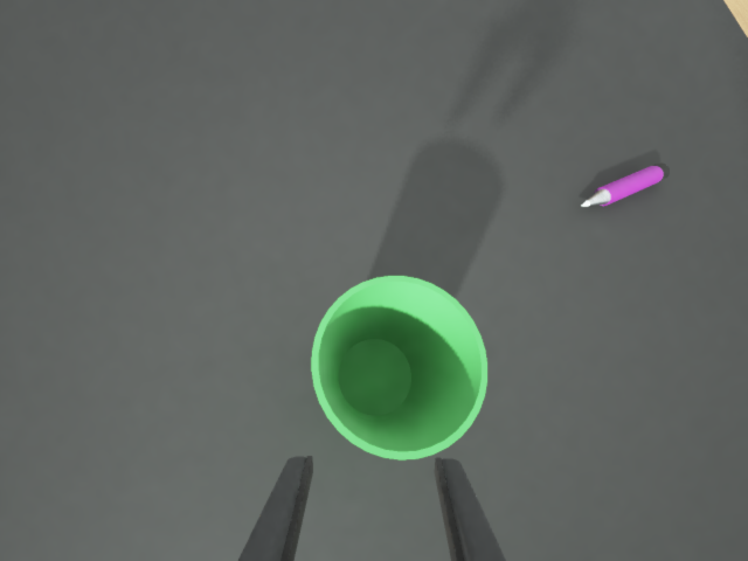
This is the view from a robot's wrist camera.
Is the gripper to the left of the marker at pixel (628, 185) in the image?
yes

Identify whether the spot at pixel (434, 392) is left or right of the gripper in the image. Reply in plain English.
The lateral correction needed for the spot at pixel (434, 392) is to the right.

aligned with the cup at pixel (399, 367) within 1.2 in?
no

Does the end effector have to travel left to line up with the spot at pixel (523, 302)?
no

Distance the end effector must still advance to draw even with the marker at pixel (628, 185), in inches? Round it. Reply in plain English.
The along-axis distance from the fingertips to the marker at pixel (628, 185) works out to 10 in.

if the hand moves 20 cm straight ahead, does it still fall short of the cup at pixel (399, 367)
no

